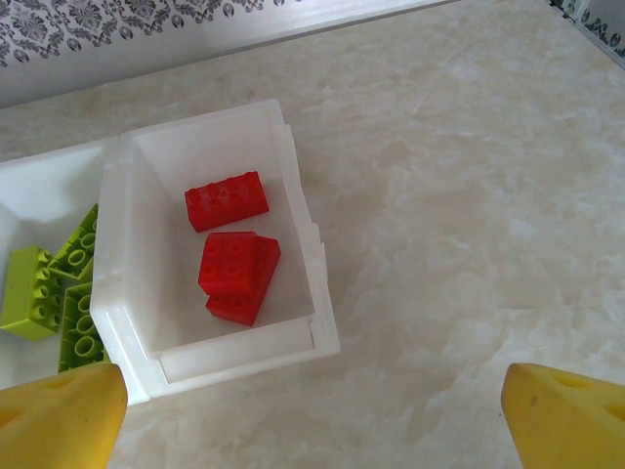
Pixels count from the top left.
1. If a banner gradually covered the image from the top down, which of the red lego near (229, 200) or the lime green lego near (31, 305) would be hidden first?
the red lego
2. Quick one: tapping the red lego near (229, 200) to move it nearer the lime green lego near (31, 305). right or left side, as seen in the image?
right
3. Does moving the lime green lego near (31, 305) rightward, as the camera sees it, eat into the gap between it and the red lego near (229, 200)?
yes
